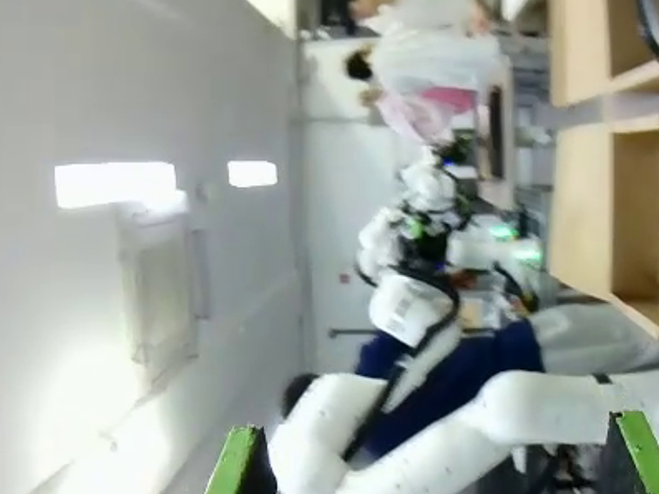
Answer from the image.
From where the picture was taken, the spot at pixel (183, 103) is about 3.39 m away.
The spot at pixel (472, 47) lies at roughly 3.80 m from the camera.
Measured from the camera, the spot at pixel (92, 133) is 2.48 m away.
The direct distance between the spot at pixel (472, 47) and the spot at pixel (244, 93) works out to 1.70 m.
